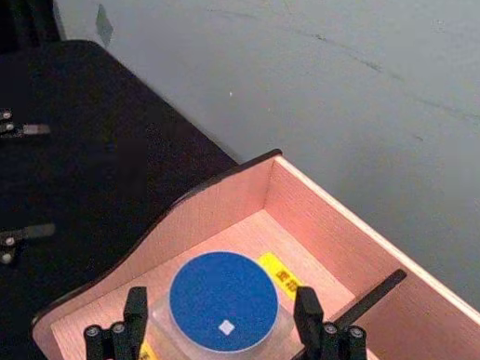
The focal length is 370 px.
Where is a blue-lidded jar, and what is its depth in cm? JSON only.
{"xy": [222, 300], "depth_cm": 17.3}
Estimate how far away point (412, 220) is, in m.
0.30
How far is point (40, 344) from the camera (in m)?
0.22
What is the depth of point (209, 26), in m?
0.40
